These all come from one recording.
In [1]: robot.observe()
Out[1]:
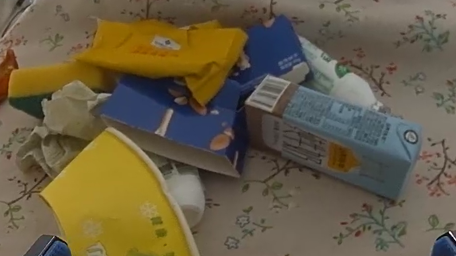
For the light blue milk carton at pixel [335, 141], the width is 2 inches.
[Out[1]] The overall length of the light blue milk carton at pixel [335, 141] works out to 5 inches.
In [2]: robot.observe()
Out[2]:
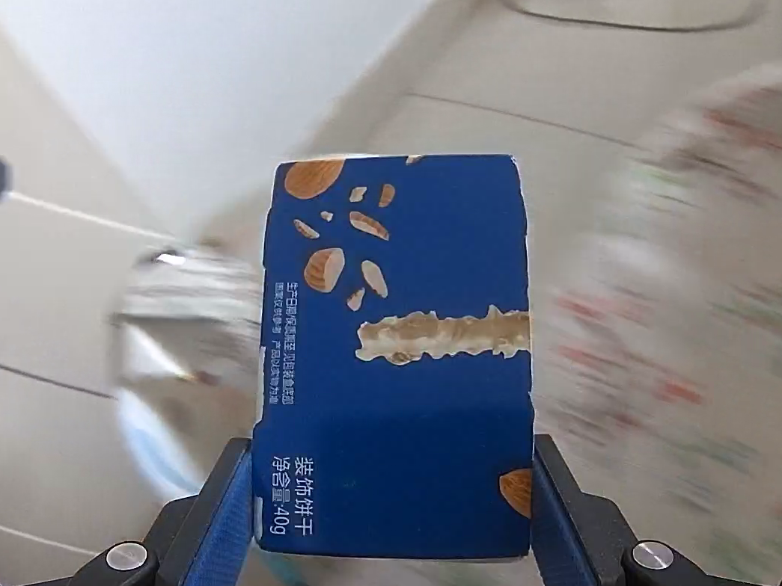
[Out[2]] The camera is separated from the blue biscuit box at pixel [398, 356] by 4 inches.
